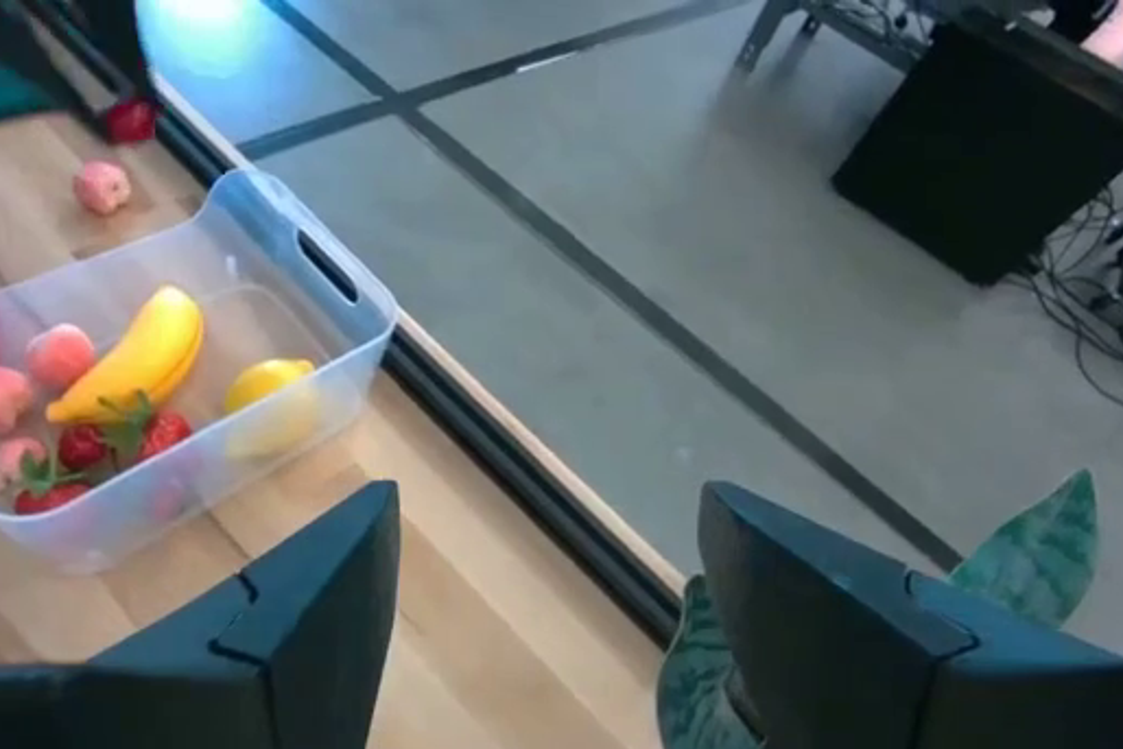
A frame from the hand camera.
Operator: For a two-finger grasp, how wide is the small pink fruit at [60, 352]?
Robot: around 0.031m
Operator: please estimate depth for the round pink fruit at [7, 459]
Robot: around 0.320m
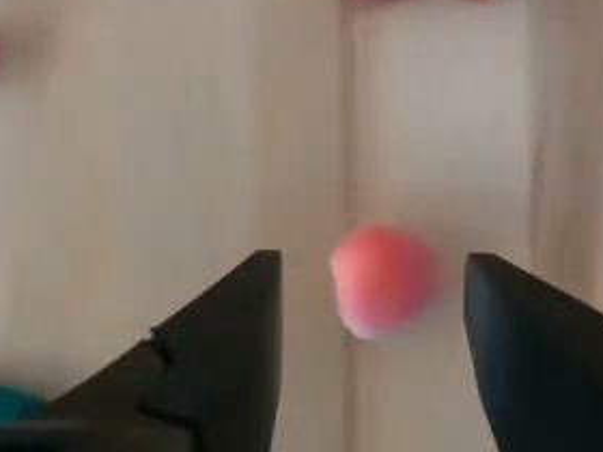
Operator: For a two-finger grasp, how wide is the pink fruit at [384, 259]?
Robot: around 0.029m
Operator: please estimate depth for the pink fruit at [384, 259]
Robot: around 0.191m
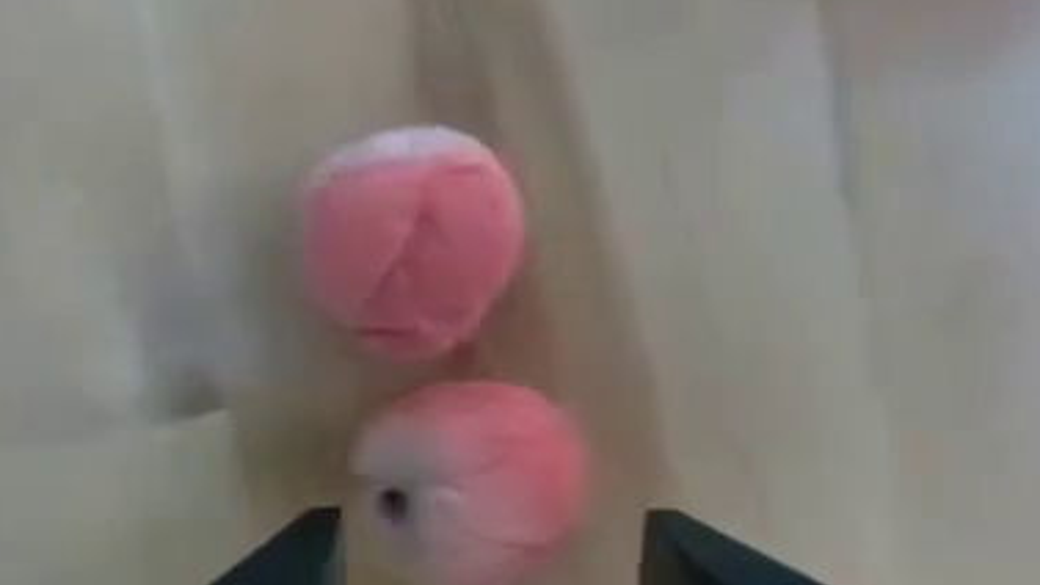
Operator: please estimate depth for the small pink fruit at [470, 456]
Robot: around 0.108m
